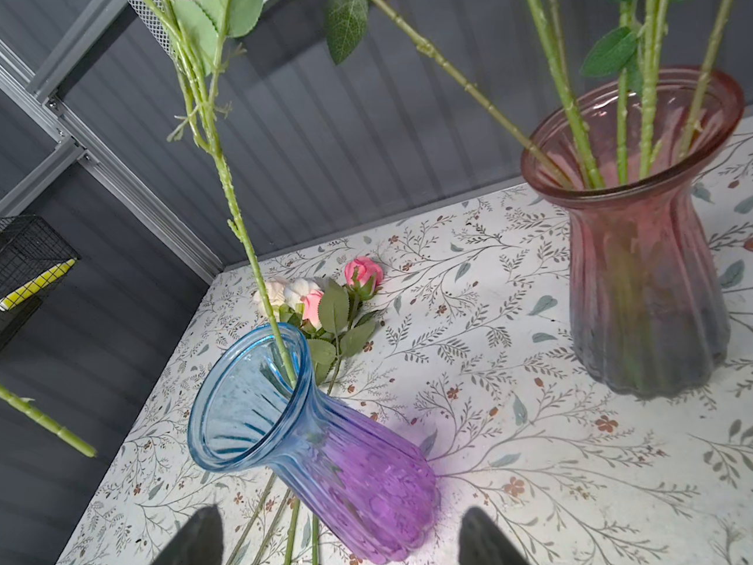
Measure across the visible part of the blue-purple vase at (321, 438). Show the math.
True span ≈ 23.1 cm
Endpoints: (207, 374), (441, 506)
Span in the image = √((441 − 207)² + (506 − 374)²) = 269 px
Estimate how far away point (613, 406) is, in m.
0.332
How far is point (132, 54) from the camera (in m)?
0.627
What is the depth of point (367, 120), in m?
0.599
